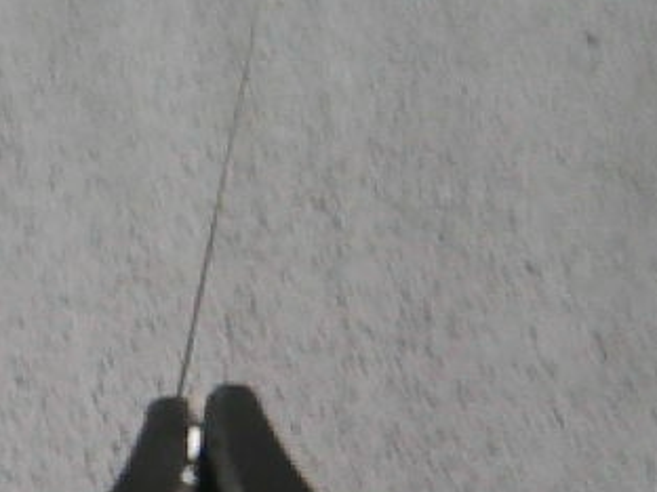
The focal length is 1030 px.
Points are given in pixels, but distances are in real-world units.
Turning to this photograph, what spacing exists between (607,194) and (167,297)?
0.181 meters

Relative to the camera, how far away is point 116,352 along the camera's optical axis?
35.8 cm

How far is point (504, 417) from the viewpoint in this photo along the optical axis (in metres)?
0.344

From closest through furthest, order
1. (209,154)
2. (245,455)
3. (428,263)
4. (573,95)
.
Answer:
(245,455), (428,263), (209,154), (573,95)

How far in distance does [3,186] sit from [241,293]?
0.121 meters

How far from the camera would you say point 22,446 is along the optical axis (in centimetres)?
32.7

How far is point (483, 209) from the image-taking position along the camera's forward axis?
0.423 metres

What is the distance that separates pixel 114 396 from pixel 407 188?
15.4cm

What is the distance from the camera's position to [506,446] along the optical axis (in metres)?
0.336

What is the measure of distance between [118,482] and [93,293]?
296 mm

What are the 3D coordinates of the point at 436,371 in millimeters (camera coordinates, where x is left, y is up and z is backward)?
(-36, -42, -357)

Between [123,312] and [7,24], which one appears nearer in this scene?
[123,312]

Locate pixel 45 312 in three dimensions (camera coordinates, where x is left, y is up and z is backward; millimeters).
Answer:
(103, -25, -371)

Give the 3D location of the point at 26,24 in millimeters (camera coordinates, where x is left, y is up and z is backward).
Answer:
(159, 117, -528)

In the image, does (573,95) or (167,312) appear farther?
(573,95)

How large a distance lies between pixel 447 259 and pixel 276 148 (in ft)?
0.314

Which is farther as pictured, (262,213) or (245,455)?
(262,213)

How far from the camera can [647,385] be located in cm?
35.7

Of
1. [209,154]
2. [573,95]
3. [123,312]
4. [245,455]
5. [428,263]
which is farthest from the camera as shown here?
[573,95]

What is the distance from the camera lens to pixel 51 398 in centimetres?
34.2

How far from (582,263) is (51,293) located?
0.645ft

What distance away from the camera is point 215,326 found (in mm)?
369

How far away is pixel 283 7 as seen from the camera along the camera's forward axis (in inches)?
21.42
